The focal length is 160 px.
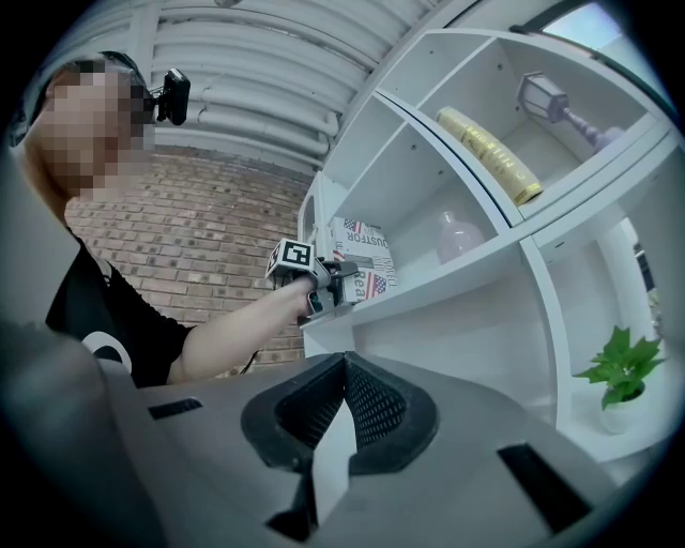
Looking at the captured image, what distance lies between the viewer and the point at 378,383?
0.07m

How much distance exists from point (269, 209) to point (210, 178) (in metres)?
0.48

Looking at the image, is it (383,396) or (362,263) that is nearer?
(383,396)

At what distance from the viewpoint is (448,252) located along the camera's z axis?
21.3 centimetres

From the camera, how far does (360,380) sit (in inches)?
3.24

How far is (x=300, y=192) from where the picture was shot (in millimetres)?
1149

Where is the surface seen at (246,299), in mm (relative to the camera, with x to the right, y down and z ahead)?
(-452, 125, 686)

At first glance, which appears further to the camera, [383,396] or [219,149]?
[219,149]

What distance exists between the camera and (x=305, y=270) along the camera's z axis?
0.932ft

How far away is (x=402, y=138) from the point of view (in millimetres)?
292

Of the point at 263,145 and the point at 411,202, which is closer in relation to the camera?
the point at 411,202

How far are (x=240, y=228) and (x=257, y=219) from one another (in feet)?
0.39

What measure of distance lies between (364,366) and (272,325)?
0.702 ft

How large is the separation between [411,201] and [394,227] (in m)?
0.12

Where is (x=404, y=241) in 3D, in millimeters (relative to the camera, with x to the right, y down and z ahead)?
(214, -110, 548)

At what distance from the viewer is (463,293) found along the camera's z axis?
40.0 cm

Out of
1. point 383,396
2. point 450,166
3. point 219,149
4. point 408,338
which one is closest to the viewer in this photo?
point 383,396

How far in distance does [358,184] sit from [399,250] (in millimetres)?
275

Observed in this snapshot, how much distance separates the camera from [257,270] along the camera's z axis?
0.76 meters

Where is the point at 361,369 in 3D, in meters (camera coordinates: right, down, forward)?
(0.010, 0.055, 0.083)

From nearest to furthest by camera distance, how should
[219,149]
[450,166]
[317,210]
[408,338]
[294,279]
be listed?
[294,279] → [450,166] → [408,338] → [317,210] → [219,149]

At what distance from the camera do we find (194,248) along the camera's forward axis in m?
0.62

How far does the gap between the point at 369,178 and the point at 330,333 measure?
0.62 m
